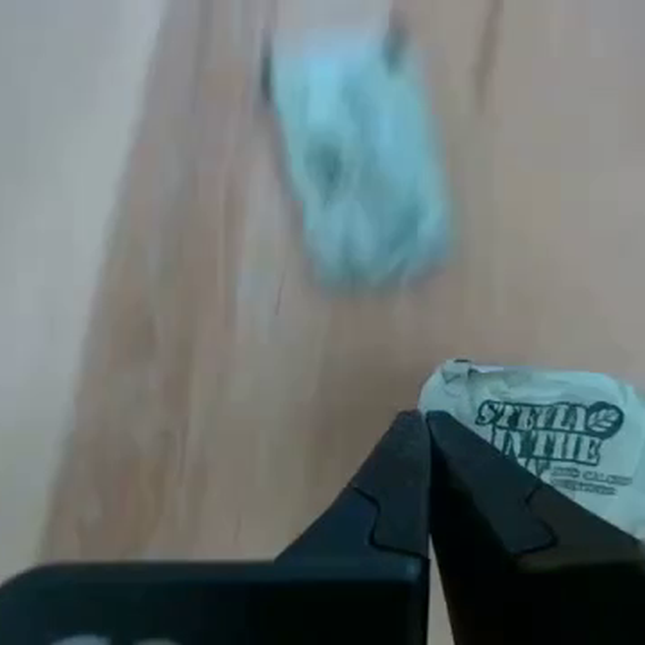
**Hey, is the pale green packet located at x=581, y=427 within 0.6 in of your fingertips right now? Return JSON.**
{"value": false}

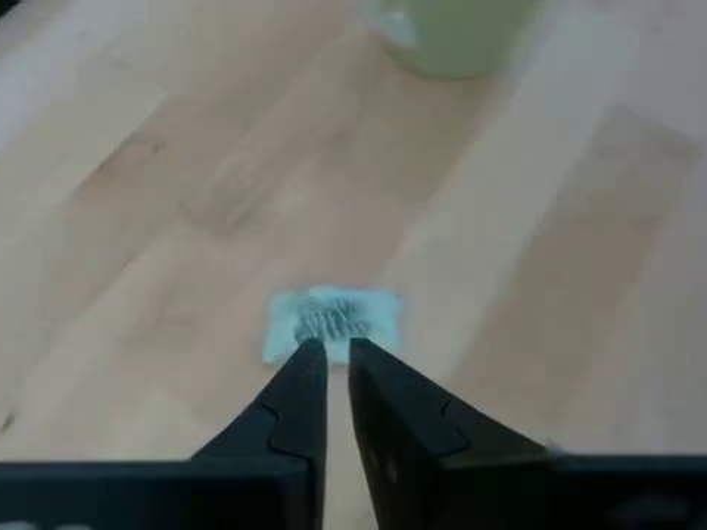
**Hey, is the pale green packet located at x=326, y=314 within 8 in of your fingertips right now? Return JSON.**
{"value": true}

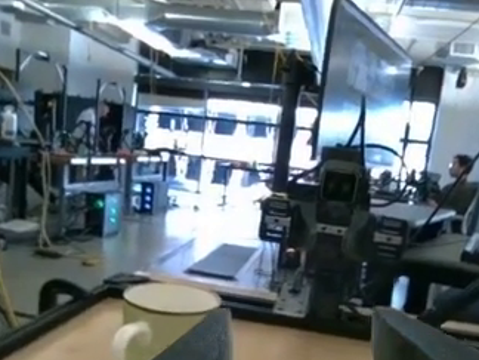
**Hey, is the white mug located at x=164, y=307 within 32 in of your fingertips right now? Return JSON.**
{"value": true}

